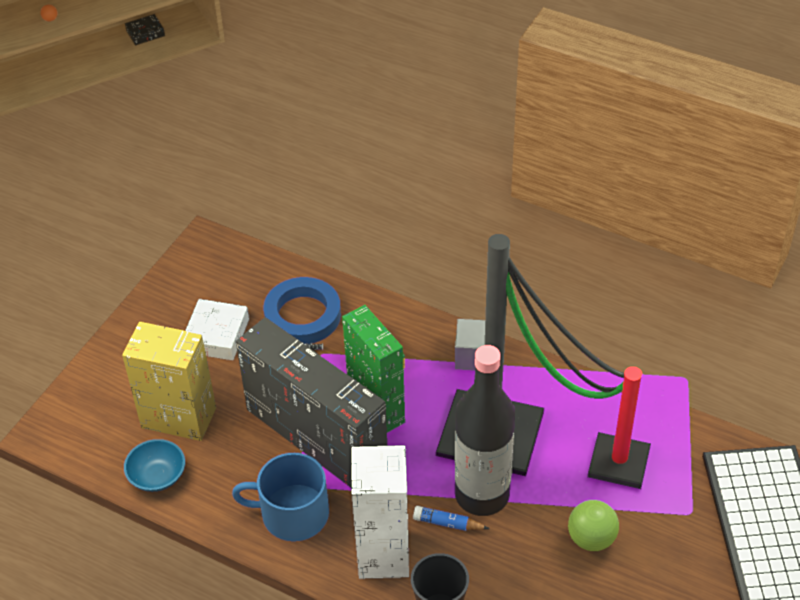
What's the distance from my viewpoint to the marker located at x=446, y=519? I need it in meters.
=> 1.96
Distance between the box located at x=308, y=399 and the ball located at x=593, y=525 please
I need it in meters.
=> 0.41
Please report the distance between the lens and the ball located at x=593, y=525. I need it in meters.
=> 1.90
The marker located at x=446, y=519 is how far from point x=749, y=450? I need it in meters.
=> 0.44
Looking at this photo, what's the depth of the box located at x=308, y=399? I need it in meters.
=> 1.94
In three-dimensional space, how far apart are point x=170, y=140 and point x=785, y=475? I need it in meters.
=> 2.18
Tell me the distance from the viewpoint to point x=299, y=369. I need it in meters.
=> 1.95
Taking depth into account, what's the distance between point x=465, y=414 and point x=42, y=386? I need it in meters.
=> 1.65
